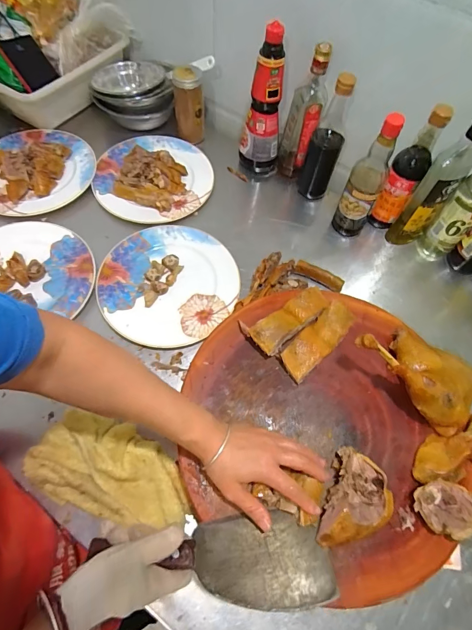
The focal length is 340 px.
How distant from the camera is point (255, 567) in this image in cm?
38.3

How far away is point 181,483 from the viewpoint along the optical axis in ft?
1.607

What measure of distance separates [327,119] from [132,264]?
18.01 inches

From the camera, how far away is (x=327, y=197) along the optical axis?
2.602 ft

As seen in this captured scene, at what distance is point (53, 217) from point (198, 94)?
15.47 inches

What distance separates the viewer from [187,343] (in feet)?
1.934

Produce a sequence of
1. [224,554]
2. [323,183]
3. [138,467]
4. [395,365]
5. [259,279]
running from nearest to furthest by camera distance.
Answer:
[224,554] → [395,365] → [138,467] → [259,279] → [323,183]

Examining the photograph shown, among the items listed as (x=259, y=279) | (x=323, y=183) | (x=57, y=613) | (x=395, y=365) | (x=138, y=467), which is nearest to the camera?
(x=57, y=613)

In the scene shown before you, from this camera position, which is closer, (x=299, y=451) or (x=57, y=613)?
(x=57, y=613)

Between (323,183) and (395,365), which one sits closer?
(395,365)

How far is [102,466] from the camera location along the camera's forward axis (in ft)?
1.502

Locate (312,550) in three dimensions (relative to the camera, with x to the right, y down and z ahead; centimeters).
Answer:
(8.7, 26.9, 39.4)

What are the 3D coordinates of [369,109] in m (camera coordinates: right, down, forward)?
(0.242, -0.371, 0.623)

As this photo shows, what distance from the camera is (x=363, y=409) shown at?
48.8cm

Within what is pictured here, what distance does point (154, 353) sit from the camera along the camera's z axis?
0.587 m

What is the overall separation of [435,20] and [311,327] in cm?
45.6

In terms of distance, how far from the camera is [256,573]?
1.241 feet

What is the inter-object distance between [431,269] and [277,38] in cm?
53.1

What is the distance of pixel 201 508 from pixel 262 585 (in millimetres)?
103

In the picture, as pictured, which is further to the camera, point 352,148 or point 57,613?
point 352,148

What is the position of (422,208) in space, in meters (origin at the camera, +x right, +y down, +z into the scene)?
(0.338, -0.193, 0.625)

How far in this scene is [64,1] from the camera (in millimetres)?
816

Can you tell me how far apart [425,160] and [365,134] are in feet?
0.414
